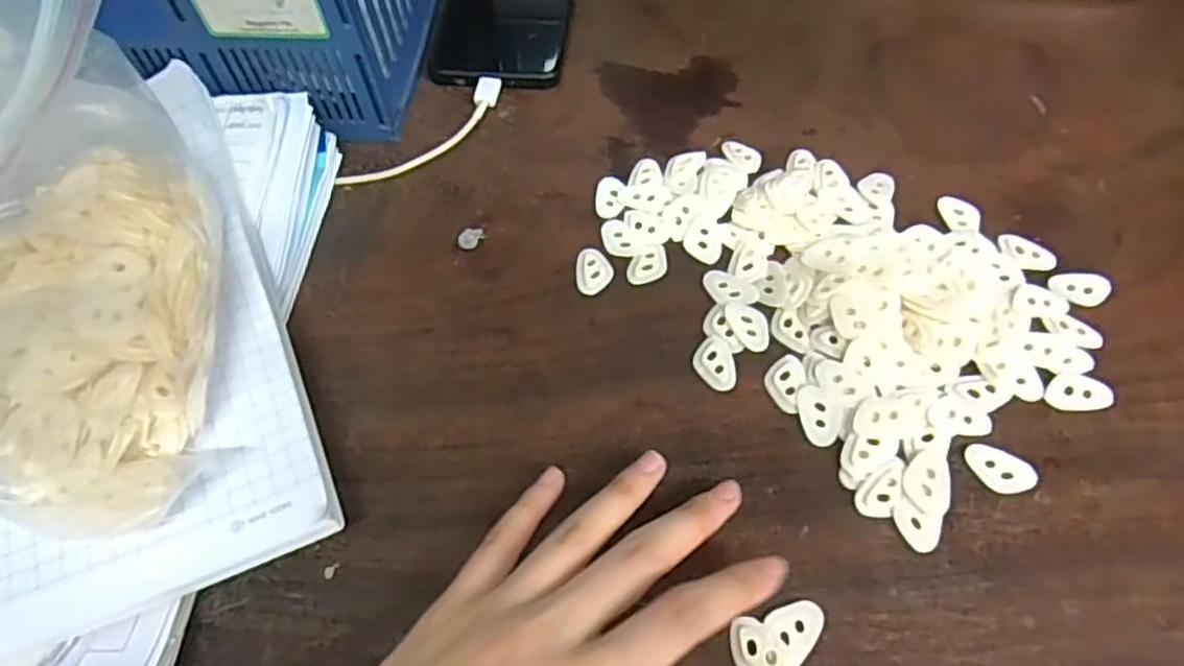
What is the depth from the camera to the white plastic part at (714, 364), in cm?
32.4
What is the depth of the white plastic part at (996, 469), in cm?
29.3
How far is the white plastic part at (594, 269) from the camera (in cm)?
35.3
